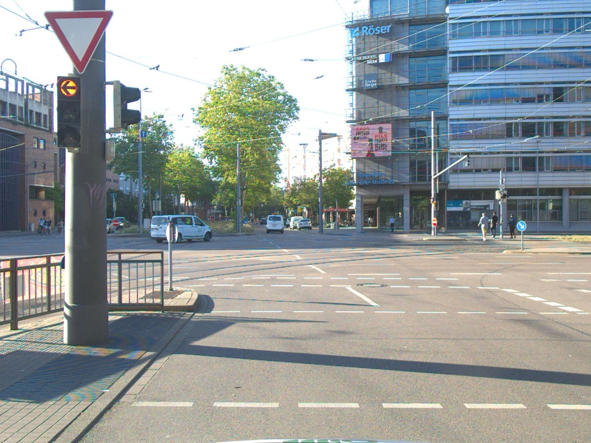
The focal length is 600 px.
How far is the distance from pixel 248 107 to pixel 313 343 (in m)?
65.4

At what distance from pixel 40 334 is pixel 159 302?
7.77ft

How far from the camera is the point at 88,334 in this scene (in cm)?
730

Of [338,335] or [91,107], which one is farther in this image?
[338,335]

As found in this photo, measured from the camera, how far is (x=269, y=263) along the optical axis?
21.5 meters

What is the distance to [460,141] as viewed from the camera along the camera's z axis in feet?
198

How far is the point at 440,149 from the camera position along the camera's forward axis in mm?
60973

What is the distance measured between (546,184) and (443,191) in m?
10.1

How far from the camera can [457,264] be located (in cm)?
2000

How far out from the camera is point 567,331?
330 inches

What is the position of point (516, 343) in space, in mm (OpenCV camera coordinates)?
(2821, 1488, 7611)

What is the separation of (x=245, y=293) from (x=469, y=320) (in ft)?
16.5

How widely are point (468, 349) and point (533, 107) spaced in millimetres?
57552

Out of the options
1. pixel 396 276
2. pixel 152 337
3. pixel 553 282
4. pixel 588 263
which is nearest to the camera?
pixel 152 337

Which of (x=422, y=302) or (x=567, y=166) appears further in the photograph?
(x=567, y=166)

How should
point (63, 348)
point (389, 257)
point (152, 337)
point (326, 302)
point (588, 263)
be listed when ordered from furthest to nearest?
point (389, 257)
point (588, 263)
point (326, 302)
point (152, 337)
point (63, 348)

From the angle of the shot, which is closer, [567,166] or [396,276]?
[396,276]

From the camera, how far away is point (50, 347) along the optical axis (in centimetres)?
717

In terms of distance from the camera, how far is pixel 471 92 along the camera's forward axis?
60.0 metres

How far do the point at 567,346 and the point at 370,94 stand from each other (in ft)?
193

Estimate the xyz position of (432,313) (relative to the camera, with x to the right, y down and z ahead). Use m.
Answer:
(2.28, 1.47, 9.95)

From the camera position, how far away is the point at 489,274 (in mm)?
16949

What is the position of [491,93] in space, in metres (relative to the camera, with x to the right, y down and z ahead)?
(19.69, -12.28, 59.70)
